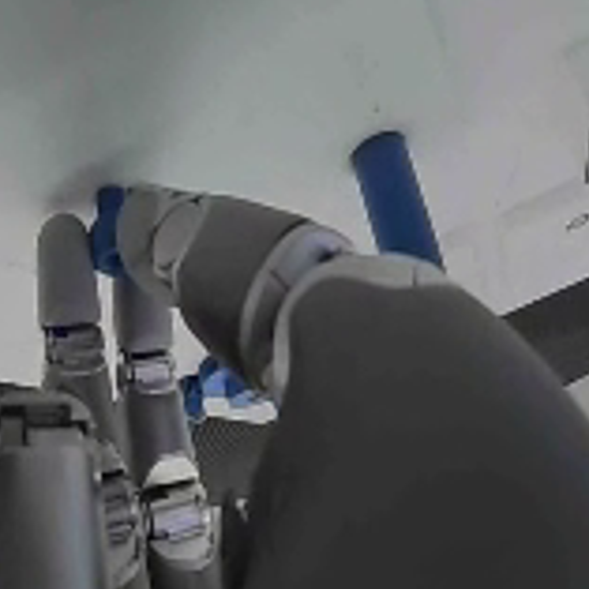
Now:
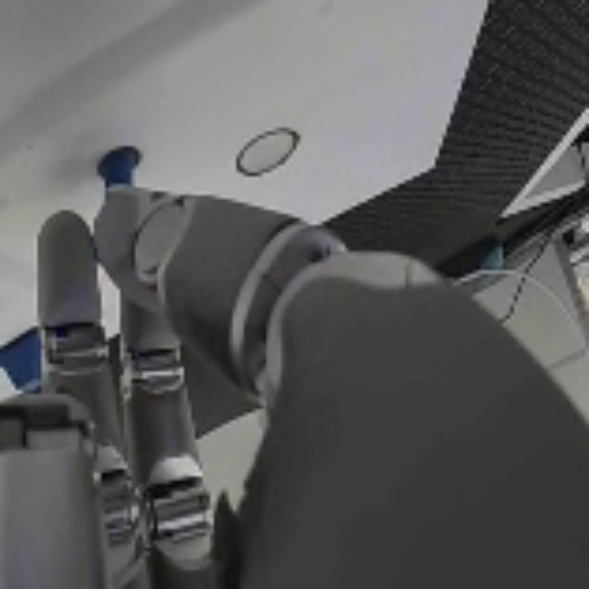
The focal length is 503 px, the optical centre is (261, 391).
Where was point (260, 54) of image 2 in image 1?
out of view
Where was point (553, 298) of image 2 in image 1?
out of view
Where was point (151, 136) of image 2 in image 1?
out of view
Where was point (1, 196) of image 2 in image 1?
[523, 226]
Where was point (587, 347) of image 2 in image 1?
out of view
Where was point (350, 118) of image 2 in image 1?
out of view
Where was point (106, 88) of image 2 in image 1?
out of view
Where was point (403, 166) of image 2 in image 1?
out of view
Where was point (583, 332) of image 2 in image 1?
out of view
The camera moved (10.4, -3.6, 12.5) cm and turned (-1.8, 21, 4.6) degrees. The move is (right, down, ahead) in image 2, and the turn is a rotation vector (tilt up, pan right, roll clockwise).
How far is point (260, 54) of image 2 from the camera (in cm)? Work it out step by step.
In image 1: out of view, so can't triangulate
Depth by eye: about 12.0 cm
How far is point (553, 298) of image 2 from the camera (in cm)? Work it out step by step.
In image 1: out of view, so can't triangulate
Depth by eye: about 125.0 cm
